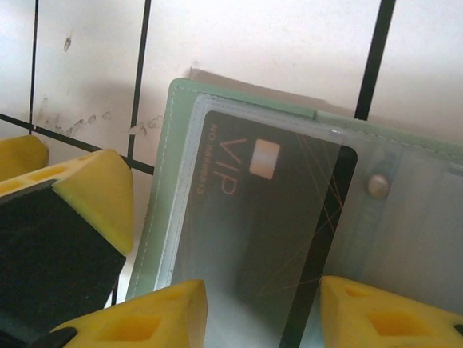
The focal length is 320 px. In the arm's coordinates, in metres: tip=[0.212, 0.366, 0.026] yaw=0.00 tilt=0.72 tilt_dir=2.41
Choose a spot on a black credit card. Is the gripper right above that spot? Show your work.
Black credit card: at (263, 215)
Going straight down, the gripper lands at: (274, 287)
Error right in the image: about -0.003 m
Error up in the image: about 0.023 m
Image right, in the arm's axes = (cos(yaw), sin(yaw)) = (cos(0.00), sin(0.00)) = (1.000, 0.000)
Image up, in the arm's axes = (-sin(yaw), cos(yaw)) = (0.000, 1.000)
Move = error right * image right + error up * image up = -0.003 * (1.000, 0.000) + 0.023 * (0.000, 1.000) = (-0.003, 0.023) m
Goal = tip + move = (0.212, 0.366) + (-0.003, 0.023) = (0.209, 0.389) m
Length of the move = sqrt((-0.003)^2 + 0.023^2) = 0.023 m
Lined up (within 0.02 m)? 0.023 >= 0.02, so no
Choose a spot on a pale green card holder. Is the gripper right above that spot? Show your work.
Pale green card holder: at (164, 183)
Going straight down, the gripper lands at: (274, 287)
Error right in the image: about -0.049 m
Error up in the image: about 0.033 m
Image right, in the arm's axes = (cos(yaw), sin(yaw)) = (cos(0.00), sin(0.00)) = (1.000, 0.000)
Image up, in the arm's axes = (-sin(yaw), cos(yaw)) = (0.000, 1.000)
Move = error right * image right + error up * image up = -0.049 * (1.000, 0.000) + 0.033 * (0.000, 1.000) = (-0.049, 0.033) m
Goal = tip + move = (0.212, 0.366) + (-0.049, 0.033) = (0.163, 0.399) m
Length of the move = sqrt((-0.049)^2 + 0.033^2) = 0.059 m
Lined up (within 0.02 m)? 0.059 >= 0.02, so no
